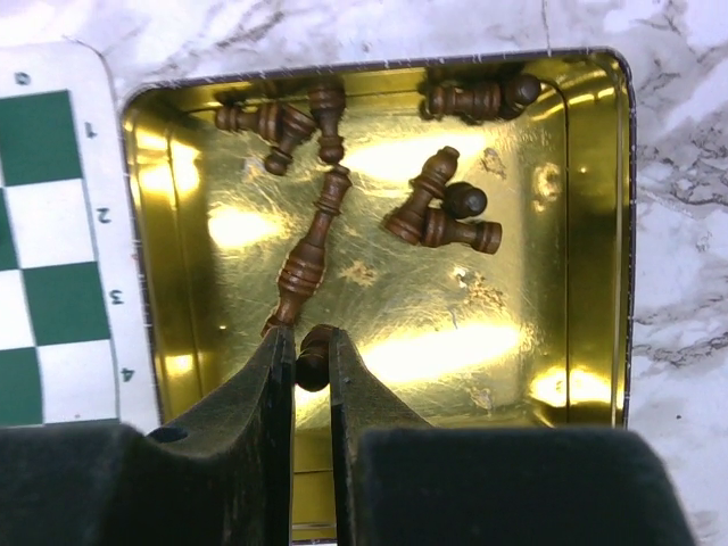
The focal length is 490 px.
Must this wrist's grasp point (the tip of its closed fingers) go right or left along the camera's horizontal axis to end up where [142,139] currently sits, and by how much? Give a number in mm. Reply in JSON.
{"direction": "left", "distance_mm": 63}

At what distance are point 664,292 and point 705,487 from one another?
10.3 centimetres

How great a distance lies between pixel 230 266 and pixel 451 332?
10.4 centimetres

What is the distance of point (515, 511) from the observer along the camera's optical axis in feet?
0.10

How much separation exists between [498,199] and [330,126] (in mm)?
79

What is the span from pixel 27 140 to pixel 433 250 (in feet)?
0.61

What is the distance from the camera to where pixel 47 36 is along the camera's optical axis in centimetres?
20.0

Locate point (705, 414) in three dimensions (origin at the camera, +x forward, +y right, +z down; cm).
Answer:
(24.5, 16.3, 6.8)

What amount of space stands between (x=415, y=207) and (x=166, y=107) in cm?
10.3

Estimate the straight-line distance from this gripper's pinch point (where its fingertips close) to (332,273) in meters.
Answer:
0.07

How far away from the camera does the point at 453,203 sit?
0.20 m

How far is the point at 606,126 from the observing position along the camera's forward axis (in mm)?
180

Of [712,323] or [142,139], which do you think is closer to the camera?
[142,139]

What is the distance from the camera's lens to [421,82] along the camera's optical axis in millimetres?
188

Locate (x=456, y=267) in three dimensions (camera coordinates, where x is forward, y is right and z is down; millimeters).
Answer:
(222, 41, -2)

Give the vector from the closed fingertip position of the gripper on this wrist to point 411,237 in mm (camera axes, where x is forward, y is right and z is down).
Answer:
(55, 34, -34)

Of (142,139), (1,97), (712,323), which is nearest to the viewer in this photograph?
(142,139)

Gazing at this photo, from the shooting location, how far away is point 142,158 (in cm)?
17.0

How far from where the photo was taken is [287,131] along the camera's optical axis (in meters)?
0.20

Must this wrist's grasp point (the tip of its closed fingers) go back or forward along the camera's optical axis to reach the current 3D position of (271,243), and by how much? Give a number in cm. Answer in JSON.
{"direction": "forward", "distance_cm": 6.8}

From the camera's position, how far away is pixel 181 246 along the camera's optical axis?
0.21m

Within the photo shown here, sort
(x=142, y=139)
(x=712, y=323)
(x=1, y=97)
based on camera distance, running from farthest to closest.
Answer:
(x=712, y=323)
(x=1, y=97)
(x=142, y=139)

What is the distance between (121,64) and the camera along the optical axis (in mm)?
204

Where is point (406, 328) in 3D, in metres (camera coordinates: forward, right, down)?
(0.226, 0.019, 0.025)

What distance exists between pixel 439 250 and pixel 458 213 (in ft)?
0.09

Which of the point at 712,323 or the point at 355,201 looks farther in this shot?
the point at 712,323

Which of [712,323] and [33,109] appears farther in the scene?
[712,323]
